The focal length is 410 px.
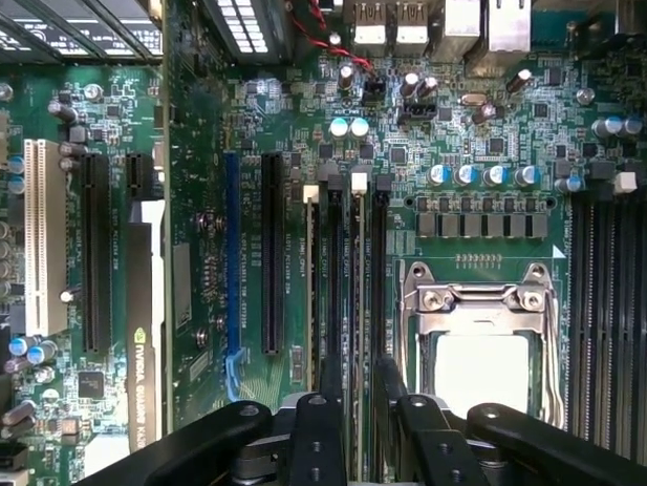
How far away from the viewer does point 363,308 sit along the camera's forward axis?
19.0 centimetres

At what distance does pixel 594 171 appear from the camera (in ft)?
0.61

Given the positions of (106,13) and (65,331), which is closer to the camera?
(106,13)

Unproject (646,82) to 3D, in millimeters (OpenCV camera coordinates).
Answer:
(152, -76, 191)

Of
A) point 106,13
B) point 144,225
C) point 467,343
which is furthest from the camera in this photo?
point 467,343

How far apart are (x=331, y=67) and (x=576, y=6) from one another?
0.11 metres

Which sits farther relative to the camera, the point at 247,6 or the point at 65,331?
the point at 65,331

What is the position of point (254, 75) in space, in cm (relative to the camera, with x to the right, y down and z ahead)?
(-3.2, -7.8, 19.2)

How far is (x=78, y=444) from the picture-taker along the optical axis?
19.6cm

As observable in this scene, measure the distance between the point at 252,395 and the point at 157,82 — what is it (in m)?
0.15

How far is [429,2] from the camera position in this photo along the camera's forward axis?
0.17m

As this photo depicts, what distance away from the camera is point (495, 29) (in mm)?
161

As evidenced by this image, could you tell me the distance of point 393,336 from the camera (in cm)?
19.2

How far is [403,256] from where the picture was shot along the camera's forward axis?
19.2 cm

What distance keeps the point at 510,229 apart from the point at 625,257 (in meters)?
0.06

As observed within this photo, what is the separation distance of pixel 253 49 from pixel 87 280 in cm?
12.6

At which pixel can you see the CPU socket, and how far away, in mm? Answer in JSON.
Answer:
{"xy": [480, 345], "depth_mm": 187}

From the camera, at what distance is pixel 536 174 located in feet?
0.61
